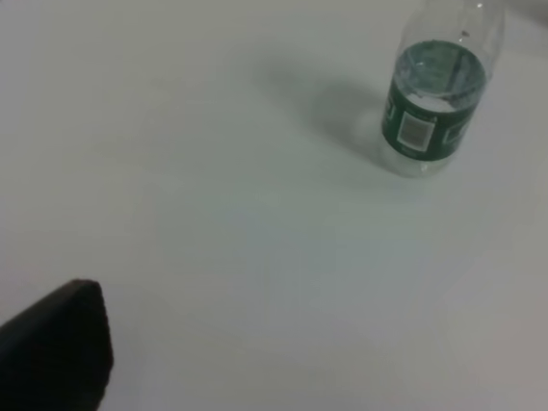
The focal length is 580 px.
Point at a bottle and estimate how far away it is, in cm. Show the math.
Location: (450, 47)
Endpoints: (400, 46), (491, 72)
Span in the image = √((491 − 400)² + (72 − 46)²) = 95 px
Actual span ≈ 5.6 cm
Depth = focal length × actual span / span in the image = 580 × 5.6 / 95 = 34.2 cm
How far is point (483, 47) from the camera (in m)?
0.332
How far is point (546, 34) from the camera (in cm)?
51.5
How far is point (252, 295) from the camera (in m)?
0.349
